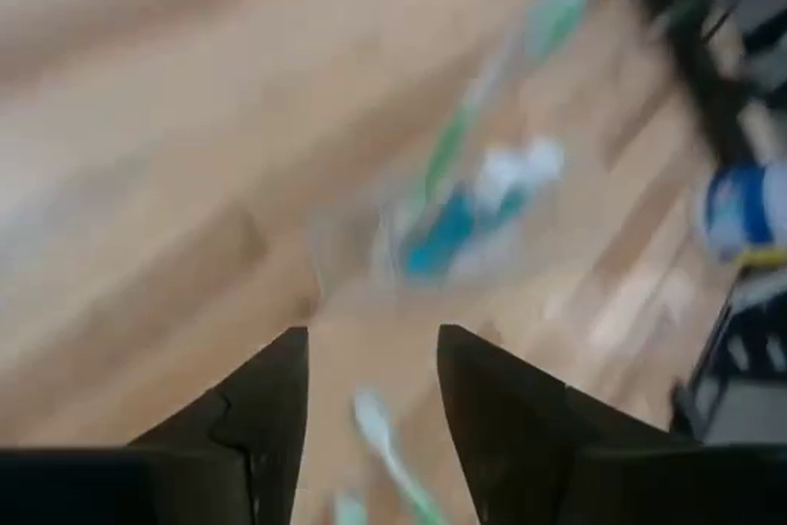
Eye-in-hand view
Cam-frame fingertip up/down to face the toothbrush located at (x=370, y=406):
down
forward end effector travel left to the toothbrush located at (x=370, y=406):
0.15m
